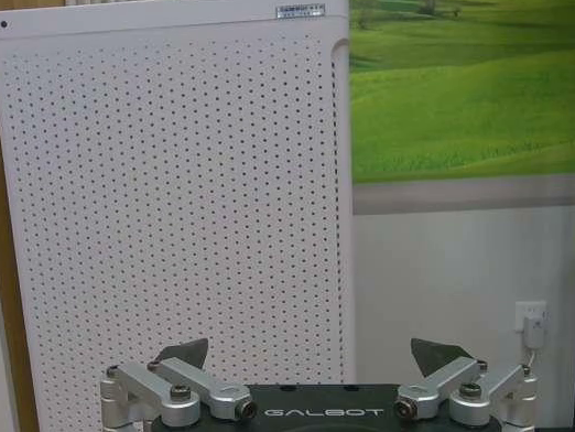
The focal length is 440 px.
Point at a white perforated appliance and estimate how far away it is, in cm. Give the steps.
Location: (174, 130)
Opposite edges: (18, 262), (349, 237)
Size in pixels = √((349 − 18)² + (262 − 237)²) = 332 px
Real size ≈ 53.4 cm
Distance = focal length × real size / size in pixels = 440 × 53.4 / 332 = 70.8 cm
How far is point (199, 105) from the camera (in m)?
0.639
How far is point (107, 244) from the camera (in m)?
0.683
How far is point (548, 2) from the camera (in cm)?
105.4
